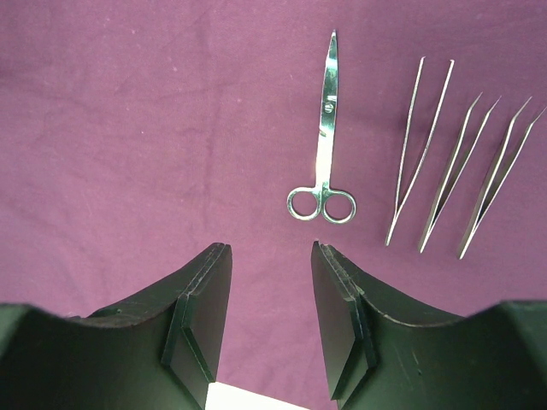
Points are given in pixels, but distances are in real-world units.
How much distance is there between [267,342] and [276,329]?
2.4 cm

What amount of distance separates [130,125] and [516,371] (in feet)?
0.927

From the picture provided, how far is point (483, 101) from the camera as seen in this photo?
205mm

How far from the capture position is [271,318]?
1.065ft

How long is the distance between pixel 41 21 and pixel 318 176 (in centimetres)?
23.3

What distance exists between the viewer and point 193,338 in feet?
0.278

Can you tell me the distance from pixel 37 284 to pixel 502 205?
46.3 centimetres

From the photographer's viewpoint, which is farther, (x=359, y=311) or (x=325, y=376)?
(x=325, y=376)

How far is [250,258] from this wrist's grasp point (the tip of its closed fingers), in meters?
0.152

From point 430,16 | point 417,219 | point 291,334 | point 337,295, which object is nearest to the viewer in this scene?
point 337,295

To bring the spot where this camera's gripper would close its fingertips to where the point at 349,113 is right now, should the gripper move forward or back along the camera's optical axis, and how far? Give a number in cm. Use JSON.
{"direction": "forward", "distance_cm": 7.7}

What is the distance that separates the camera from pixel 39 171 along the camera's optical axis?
1.005 feet

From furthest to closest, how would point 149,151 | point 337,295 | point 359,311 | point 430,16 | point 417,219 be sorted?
point 149,151 → point 417,219 → point 430,16 → point 337,295 → point 359,311

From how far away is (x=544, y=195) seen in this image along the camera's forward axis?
0.222 metres

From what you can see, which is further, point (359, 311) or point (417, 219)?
point (417, 219)

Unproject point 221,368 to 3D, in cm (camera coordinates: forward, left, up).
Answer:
(37.7, 5.6, -18.6)

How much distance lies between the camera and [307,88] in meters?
0.225

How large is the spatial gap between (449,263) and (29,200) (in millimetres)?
383

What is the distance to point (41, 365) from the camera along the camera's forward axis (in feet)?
0.117

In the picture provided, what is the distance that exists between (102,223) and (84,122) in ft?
0.314

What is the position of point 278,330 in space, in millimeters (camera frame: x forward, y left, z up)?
(330, -6, -124)

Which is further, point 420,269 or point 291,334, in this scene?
point 291,334

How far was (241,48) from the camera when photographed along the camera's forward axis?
223 millimetres

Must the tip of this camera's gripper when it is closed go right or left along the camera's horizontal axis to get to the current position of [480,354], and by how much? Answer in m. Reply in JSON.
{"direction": "right", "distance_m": 0.026}

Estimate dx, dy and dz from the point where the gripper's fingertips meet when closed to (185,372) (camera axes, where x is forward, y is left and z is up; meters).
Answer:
(-0.071, 0.017, -0.021)

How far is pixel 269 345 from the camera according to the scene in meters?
0.343

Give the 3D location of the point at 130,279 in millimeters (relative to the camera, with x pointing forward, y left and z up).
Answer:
(344, 145, -78)
